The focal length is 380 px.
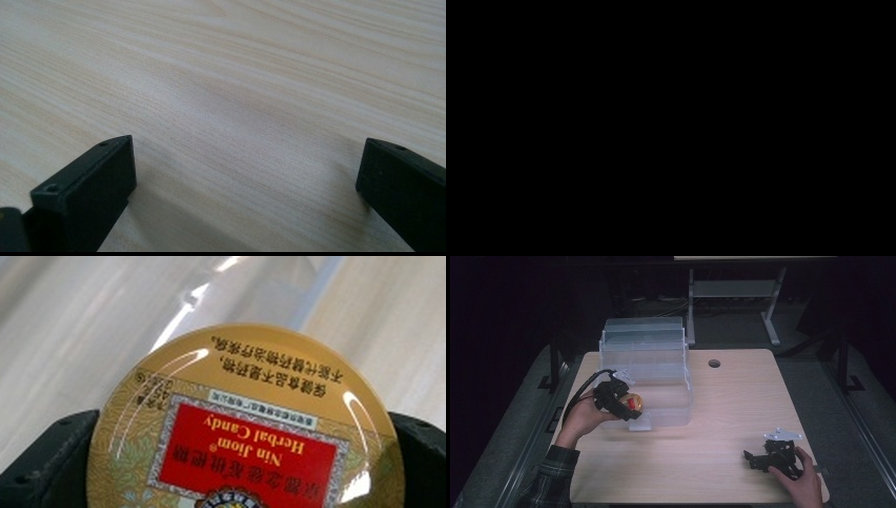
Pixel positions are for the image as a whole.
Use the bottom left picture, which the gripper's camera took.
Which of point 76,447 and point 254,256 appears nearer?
point 76,447

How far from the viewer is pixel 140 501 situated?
76 mm

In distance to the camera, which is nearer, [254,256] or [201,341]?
[201,341]

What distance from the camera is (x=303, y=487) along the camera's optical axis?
0.255 feet

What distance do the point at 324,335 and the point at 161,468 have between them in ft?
0.667

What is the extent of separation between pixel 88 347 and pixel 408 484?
21.4cm

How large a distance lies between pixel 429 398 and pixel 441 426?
0.019 meters

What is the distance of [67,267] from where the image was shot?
26.7 centimetres

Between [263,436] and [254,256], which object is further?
[254,256]

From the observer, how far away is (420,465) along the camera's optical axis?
83mm

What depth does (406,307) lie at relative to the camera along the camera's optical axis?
0.266 meters

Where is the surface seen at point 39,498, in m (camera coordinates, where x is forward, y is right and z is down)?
(0.062, -0.031, 0.020)

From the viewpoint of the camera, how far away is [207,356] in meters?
0.081

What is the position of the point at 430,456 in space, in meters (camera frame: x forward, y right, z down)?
(0.080, 0.043, 0.016)

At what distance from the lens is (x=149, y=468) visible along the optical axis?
0.253ft

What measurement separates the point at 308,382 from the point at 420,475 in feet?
0.104

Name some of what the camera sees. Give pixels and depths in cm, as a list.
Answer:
- candy tin (245,473): 7.7 cm

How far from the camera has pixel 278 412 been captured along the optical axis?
8.0 centimetres
